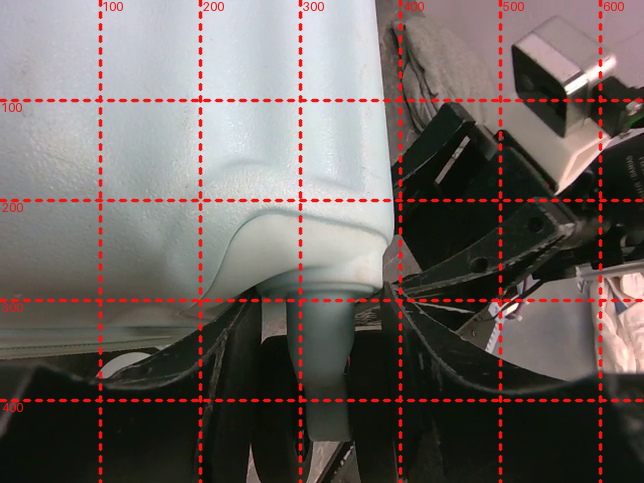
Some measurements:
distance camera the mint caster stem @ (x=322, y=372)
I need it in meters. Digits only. 0.132
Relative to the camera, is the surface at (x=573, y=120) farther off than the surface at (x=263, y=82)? Yes
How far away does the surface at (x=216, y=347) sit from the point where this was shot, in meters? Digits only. 0.085
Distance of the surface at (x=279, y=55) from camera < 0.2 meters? Yes
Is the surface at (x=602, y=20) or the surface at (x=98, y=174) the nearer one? surface at (x=98, y=174)
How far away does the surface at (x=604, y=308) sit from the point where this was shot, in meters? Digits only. 0.861
